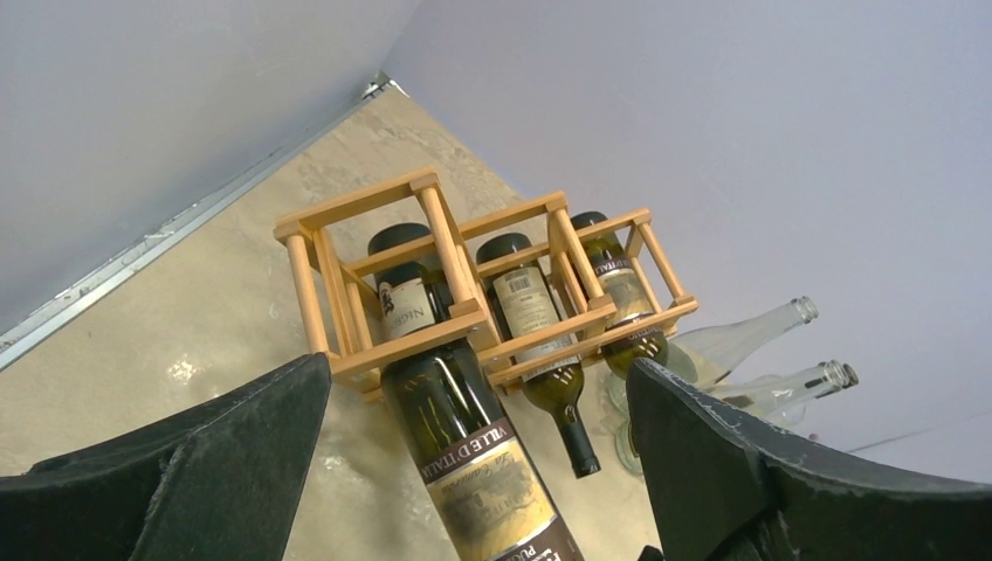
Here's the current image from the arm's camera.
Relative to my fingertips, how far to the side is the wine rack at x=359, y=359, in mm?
86 mm left
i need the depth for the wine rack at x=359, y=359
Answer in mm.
331 mm
